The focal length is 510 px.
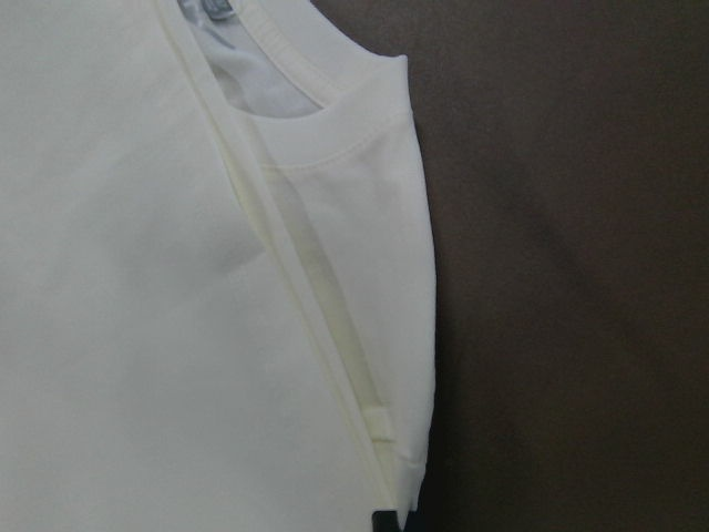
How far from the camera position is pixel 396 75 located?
0.690 feet

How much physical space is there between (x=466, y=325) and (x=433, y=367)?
0.020 metres

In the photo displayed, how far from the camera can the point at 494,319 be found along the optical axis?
190mm

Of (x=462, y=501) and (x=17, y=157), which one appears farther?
(x=17, y=157)

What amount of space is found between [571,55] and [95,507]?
260 mm

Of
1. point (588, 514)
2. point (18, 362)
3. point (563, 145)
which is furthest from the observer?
point (18, 362)

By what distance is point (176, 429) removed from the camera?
205mm

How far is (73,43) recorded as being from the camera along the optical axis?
0.242 meters

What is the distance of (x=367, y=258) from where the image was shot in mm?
201

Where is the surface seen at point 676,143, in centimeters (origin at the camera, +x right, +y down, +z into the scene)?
(11.8, -4.4, 18.8)

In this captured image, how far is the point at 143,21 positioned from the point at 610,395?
25.3 cm

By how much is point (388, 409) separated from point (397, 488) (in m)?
0.027

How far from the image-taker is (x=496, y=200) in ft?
0.645

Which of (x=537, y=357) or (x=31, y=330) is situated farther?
(x=31, y=330)

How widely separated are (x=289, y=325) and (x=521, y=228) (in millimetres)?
97

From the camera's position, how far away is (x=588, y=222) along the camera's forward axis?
0.621 feet

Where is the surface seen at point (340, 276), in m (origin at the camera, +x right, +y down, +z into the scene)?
(-0.006, 0.005, 0.202)

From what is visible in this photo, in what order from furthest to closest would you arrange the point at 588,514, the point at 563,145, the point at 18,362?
the point at 18,362 → the point at 563,145 → the point at 588,514

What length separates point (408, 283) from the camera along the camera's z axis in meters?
0.195

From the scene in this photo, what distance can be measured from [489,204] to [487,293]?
0.034m

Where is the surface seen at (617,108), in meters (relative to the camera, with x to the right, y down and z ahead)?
(0.099, -0.059, 0.194)

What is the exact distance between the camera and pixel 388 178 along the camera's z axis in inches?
8.01

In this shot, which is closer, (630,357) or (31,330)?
(630,357)
